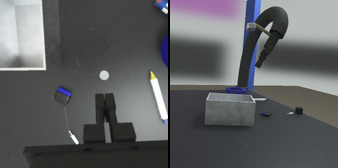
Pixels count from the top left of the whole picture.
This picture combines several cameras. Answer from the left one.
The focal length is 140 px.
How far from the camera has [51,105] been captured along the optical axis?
1.219 ft

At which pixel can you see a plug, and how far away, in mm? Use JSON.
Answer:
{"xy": [62, 95], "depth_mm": 348}

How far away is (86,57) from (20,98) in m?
0.204

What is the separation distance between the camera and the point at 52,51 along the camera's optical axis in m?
0.305

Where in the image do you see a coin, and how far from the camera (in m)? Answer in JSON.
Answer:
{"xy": [104, 75], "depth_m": 0.330}

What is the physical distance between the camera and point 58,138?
0.379 meters

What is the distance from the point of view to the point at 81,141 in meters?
0.366

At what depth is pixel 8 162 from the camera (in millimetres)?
423

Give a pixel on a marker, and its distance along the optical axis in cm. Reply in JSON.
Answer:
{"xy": [159, 99], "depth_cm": 29.7}

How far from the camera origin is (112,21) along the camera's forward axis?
313 mm

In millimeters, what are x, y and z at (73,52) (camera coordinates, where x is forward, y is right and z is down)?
(342, -25, -76)

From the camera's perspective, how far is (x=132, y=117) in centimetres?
32.9

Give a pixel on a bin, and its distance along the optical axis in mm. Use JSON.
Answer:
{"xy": [14, 23], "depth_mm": 357}

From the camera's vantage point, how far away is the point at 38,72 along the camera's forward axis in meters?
0.367

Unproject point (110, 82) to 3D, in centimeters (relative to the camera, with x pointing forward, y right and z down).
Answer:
(33.1, 6.5, -0.3)
